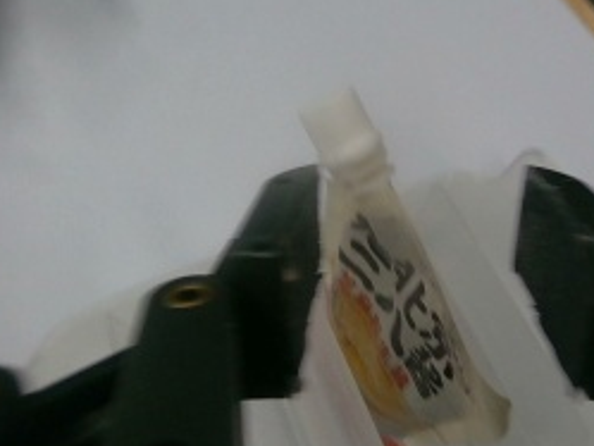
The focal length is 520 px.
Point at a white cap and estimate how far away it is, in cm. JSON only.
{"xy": [342, 132], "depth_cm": 12.5}
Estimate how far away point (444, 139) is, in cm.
34.8
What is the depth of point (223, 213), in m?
0.303
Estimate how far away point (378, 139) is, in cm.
13.0
